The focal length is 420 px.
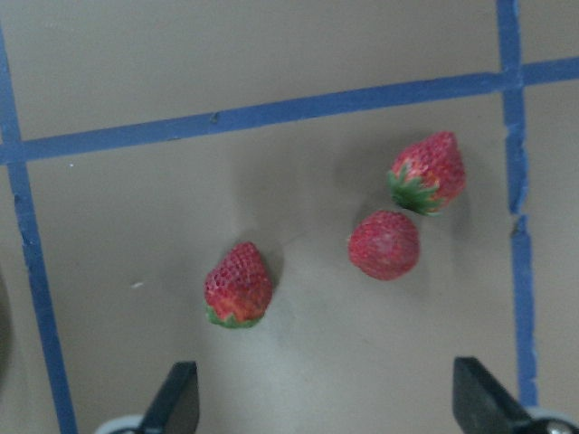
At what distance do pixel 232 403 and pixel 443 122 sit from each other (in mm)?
174

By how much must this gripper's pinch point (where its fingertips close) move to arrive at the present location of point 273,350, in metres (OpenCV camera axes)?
(-0.021, 0.009, 0.051)

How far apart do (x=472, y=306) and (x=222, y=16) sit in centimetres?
18.2

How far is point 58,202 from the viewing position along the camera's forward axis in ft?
0.675

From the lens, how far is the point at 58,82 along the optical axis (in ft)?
0.652

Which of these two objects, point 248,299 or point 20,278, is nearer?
point 248,299

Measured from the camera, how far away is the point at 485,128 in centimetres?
19.5

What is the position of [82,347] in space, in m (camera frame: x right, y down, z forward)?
(-0.107, 0.066, 0.215)

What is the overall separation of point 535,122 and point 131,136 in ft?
0.620

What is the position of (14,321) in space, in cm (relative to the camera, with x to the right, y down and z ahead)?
(-14.1, 5.3, 21.4)

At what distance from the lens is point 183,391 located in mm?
127

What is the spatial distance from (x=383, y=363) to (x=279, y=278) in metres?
0.067

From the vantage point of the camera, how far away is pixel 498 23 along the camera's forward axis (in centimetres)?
18.9

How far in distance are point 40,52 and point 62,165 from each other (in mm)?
53

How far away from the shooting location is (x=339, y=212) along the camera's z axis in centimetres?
20.2

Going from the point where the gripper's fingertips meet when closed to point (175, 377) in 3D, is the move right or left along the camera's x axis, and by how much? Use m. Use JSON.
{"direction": "left", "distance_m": 0.049}

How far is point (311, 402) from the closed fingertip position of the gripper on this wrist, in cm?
6.5

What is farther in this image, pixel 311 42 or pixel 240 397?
pixel 240 397

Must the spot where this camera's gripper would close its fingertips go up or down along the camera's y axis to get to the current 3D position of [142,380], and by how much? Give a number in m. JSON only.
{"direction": "down", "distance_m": 0.026}

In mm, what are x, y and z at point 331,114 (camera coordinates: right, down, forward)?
(19, -48, 196)

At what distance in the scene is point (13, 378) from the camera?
21.8 centimetres

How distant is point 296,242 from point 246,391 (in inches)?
3.22

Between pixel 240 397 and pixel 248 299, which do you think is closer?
pixel 248 299

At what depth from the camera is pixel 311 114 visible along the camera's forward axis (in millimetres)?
196

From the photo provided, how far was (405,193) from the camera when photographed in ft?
0.581
